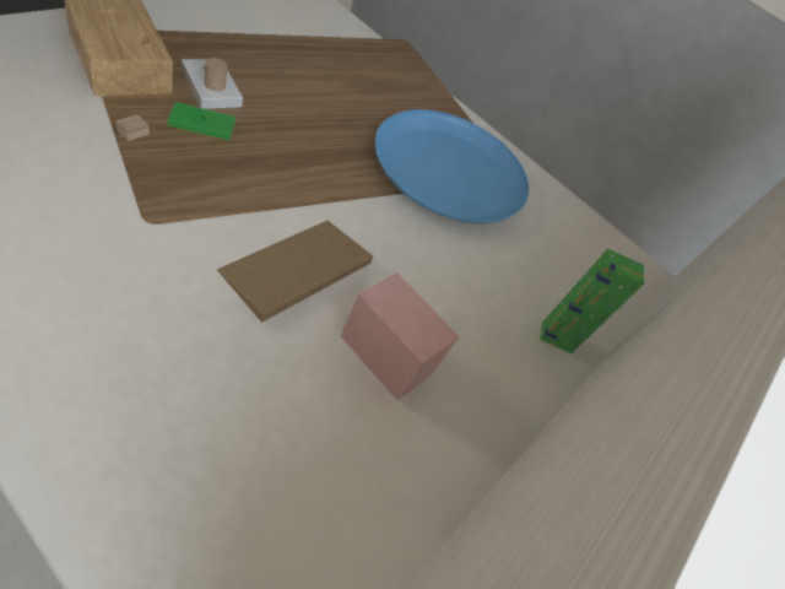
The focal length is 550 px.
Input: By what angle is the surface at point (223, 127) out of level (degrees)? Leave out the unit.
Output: 2
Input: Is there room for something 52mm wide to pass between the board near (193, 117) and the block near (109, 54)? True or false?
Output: False
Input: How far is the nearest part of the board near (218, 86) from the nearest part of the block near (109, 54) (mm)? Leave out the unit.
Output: 26
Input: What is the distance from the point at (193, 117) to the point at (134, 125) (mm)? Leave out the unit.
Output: 79
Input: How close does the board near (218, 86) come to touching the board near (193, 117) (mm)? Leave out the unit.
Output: 9
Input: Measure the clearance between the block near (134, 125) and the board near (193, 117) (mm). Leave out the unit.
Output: 28
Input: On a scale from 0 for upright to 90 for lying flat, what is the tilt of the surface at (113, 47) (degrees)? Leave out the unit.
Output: 90
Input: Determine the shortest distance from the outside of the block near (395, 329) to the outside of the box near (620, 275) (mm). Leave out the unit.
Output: 155
